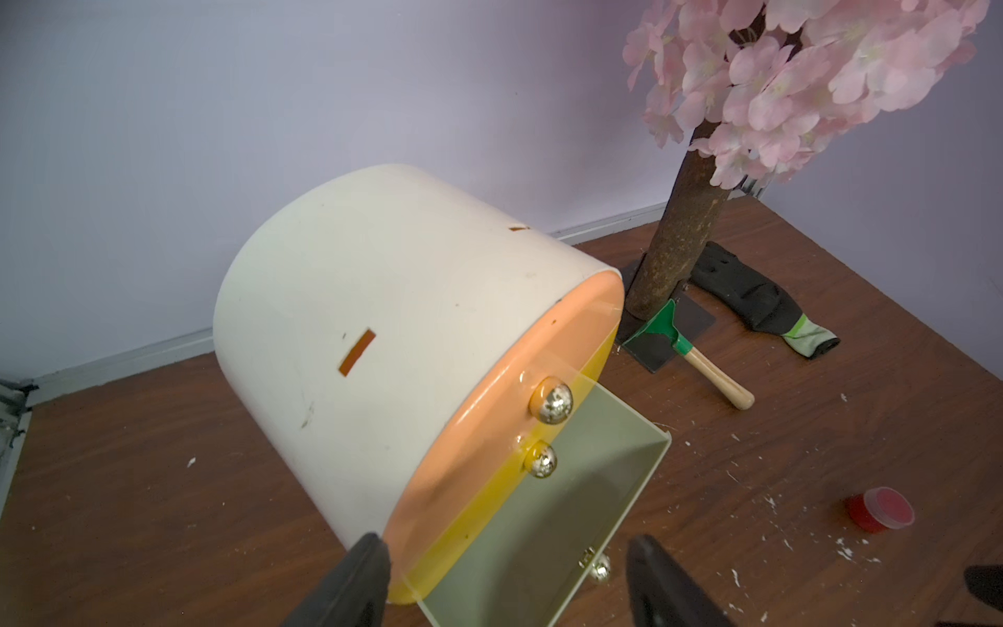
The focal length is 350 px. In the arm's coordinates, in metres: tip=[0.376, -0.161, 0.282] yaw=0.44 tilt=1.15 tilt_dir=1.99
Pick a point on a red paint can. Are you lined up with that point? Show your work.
Red paint can: at (879, 510)
Going straight down, the gripper lands at: (487, 612)
Offset right in the image: about 0.374 m
Offset up in the image: about 0.071 m
Image right, in the arm's axes = (cos(yaw), sin(yaw)) = (cos(0.44), sin(0.44)) = (0.905, 0.426)
Image up, in the arm's axes = (-sin(yaw), cos(yaw)) = (-0.426, 0.905)
Move = offset right * image right + offset up * image up = 0.374 * (0.905, 0.426) + 0.071 * (-0.426, 0.905) = (0.308, 0.224) m
New position = tip + move = (0.376, -0.161) + (0.308, 0.224) = (0.684, 0.063) m
Distance to move = sqrt(0.308^2 + 0.224^2) = 0.381 m
Lined up (within 0.02 m)? 0.381 >= 0.02, so no
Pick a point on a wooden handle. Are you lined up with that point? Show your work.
Wooden handle: at (739, 397)
Going straight down, the gripper lands at: (487, 612)
Offset right in the image: about 0.293 m
Offset up in the image: about 0.191 m
Image right, in the arm's axes = (cos(yaw), sin(yaw)) = (cos(0.44), sin(0.44)) = (0.905, 0.426)
Image up, in the arm's axes = (-sin(yaw), cos(yaw)) = (-0.426, 0.905)
Move = offset right * image right + offset up * image up = 0.293 * (0.905, 0.426) + 0.191 * (-0.426, 0.905) = (0.184, 0.298) m
New position = tip + move = (0.376, -0.161) + (0.184, 0.298) = (0.560, 0.137) m
Distance to move = sqrt(0.184^2 + 0.298^2) = 0.350 m
Lined up (within 0.02 m)? 0.350 >= 0.02, so no
